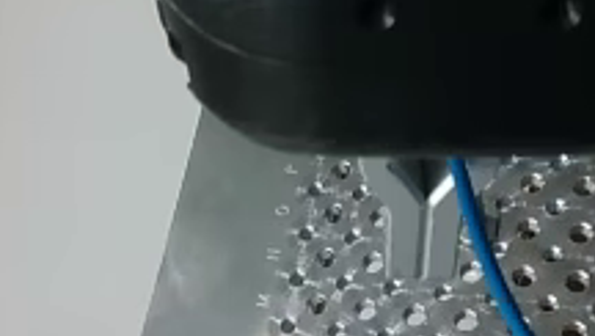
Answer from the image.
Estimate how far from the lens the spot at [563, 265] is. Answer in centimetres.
31.3
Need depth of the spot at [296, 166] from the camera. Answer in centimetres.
36.4
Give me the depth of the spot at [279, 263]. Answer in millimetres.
346
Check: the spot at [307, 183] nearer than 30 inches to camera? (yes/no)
yes
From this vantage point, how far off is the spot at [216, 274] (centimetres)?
35.1
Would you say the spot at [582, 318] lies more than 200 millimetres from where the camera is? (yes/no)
yes
